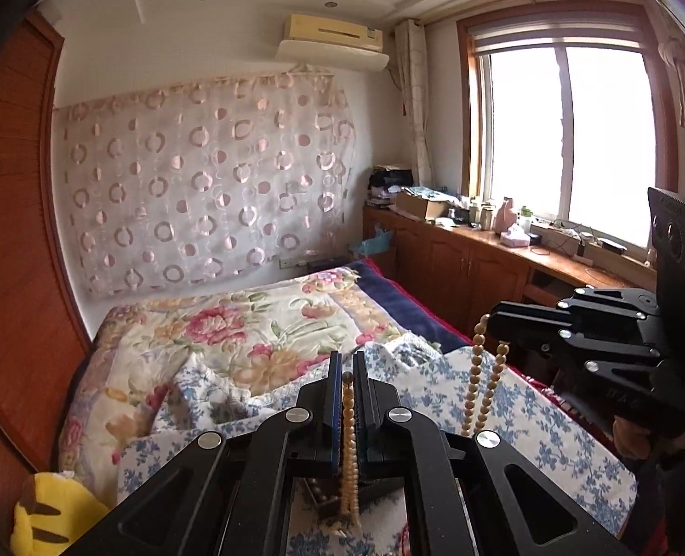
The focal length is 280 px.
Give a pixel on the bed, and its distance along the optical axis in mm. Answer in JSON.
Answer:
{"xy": [523, 409], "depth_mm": 360}

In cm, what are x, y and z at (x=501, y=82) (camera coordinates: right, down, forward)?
(111.7, -141.2, 141.1)

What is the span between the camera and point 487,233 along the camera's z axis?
5.150ft

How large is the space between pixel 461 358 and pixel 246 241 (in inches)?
73.18

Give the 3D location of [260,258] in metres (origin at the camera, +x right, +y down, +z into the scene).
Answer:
(-0.633, -0.152, 2.132)

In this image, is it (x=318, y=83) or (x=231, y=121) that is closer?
(x=231, y=121)

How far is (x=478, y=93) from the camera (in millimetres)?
1577

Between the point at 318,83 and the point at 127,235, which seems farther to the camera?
the point at 318,83

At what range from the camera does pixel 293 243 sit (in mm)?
2202

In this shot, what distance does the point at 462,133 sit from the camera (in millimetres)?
1760

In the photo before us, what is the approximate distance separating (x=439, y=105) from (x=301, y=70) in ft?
3.638

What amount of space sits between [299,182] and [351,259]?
2.466 feet

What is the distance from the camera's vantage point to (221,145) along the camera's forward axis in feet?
5.555

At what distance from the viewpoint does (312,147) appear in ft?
6.500

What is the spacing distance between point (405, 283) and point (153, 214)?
1901mm

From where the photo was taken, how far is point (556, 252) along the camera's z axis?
1.264 meters

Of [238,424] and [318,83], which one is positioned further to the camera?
[318,83]

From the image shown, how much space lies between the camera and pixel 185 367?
32.07 inches
